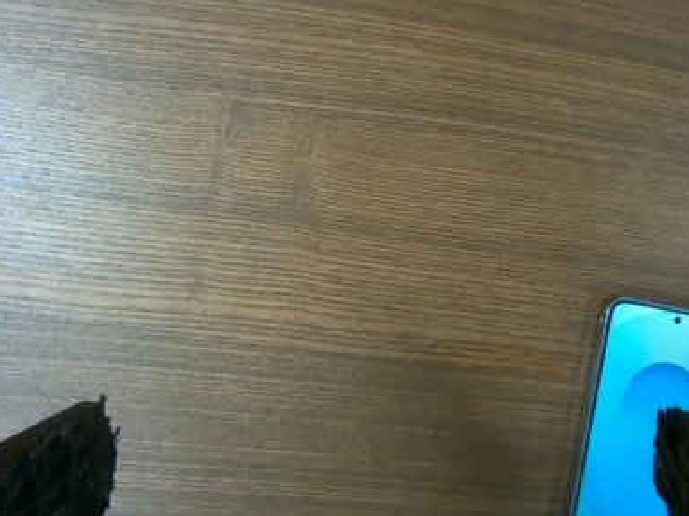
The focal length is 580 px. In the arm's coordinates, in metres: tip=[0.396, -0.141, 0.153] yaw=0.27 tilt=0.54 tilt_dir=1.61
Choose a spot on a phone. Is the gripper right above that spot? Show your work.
Phone: at (671, 348)
Going straight down, the gripper lands at: (341, 332)
Error right in the image ≈ 0.156 m
Error up in the image ≈ -0.008 m
Image right, in the arm's axes = (cos(yaw), sin(yaw)) = (cos(0.27), sin(0.27)) = (0.964, 0.267)
Image up, in the arm's axes = (-sin(yaw), cos(yaw)) = (-0.267, 0.964)
Move = error right * image right + error up * image up = 0.156 * (0.964, 0.267) + (-0.008) * (-0.267, 0.964) = (0.153, 0.034) m
Goal = tip + move = (0.396, -0.141) + (0.153, 0.034) = (0.549, -0.107) m
Distance to move = sqrt(0.153^2 + 0.034^2) = 0.157 m
Lined up (within 0.02 m)? 0.157 >= 0.02, so no
